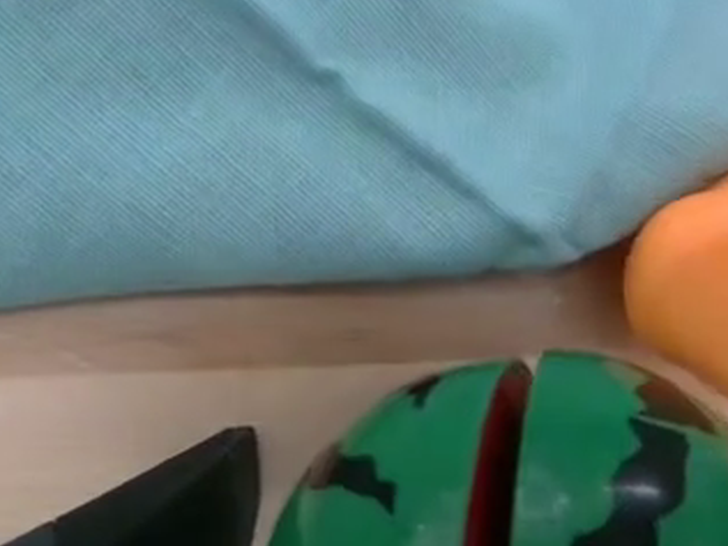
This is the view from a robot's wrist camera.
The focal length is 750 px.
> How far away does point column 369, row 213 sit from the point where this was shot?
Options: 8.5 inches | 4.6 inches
4.6 inches
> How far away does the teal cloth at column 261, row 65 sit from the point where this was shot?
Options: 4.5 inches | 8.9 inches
4.5 inches
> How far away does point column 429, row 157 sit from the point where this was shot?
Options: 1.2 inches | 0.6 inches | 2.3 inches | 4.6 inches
4.6 inches
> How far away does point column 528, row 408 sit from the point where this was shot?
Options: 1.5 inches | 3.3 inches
3.3 inches
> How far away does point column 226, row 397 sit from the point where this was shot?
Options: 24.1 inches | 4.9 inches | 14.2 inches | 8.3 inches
4.9 inches
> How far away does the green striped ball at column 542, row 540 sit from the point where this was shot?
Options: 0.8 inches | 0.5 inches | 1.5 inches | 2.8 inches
2.8 inches
